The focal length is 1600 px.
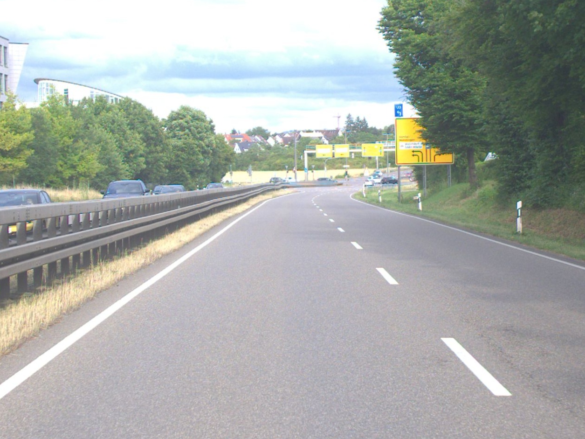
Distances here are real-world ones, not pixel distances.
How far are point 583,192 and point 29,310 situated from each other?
41742 millimetres

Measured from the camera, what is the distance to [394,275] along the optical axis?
25095mm

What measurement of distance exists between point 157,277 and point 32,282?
12.6ft

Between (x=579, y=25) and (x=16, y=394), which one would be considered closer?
(x=16, y=394)

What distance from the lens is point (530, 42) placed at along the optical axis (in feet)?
160

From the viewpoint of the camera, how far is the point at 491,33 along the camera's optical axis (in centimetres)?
5751

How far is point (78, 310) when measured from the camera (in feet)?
59.3

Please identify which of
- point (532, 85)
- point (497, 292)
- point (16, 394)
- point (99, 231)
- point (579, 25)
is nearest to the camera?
point (16, 394)

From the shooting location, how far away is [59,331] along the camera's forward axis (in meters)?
16.0

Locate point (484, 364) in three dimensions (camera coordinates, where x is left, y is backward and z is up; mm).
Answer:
(-1588, -13249, -1190)

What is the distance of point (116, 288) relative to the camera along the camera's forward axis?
2173cm

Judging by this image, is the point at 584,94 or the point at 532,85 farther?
the point at 532,85

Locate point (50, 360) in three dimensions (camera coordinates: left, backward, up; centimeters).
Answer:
(202, -1335, -117)

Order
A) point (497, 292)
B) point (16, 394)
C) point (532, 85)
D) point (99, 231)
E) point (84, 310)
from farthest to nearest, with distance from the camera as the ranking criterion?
1. point (532, 85)
2. point (99, 231)
3. point (497, 292)
4. point (84, 310)
5. point (16, 394)

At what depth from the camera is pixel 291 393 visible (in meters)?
11.4

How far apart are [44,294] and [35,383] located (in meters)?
8.83

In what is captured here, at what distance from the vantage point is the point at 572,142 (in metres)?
60.4

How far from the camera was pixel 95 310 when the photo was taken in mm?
18527

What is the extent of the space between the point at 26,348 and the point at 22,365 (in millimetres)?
1058

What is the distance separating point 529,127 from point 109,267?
44.4 meters

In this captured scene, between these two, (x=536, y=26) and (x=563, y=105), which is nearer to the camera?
(x=536, y=26)

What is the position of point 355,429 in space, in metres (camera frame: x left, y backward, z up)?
(-0.39, -9.77, -1.27)

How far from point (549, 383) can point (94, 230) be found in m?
15.0
